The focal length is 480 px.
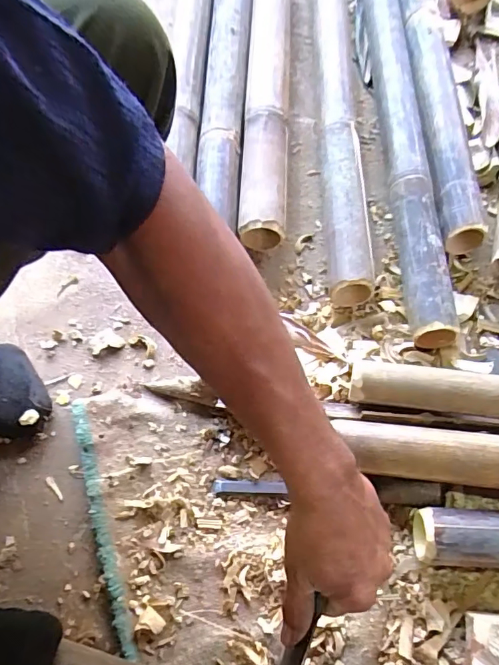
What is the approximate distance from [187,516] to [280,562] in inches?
4.37

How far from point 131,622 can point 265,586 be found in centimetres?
13.7

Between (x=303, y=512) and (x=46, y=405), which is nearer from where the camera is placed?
(x=303, y=512)

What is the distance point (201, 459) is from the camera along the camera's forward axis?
52.9 centimetres

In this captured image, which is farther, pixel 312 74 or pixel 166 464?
pixel 312 74

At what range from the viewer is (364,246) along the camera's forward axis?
0.584 metres

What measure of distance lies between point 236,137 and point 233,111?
3.7 cm

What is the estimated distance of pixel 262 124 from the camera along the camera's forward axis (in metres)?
0.673

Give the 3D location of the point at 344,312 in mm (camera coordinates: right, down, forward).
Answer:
(122, -16, 610)

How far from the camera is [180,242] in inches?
11.15

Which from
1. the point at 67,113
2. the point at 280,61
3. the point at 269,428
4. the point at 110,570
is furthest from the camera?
the point at 280,61

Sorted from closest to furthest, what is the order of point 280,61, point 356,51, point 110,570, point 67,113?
1. point 67,113
2. point 110,570
3. point 280,61
4. point 356,51

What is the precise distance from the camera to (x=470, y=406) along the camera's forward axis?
19.10 inches

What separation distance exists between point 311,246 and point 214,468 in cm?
31.8

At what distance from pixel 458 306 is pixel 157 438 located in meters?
0.401

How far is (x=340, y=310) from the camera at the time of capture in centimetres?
61.1

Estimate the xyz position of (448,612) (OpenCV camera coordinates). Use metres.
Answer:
(0.204, 0.290, 0.438)

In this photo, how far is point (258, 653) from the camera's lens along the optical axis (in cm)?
43.4

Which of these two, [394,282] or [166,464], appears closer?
[166,464]

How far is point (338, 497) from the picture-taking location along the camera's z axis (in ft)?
1.079

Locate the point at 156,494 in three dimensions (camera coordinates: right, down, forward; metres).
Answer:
(-0.101, 0.183, 0.512)

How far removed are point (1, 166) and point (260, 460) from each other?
0.385m

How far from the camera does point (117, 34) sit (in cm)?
34.7
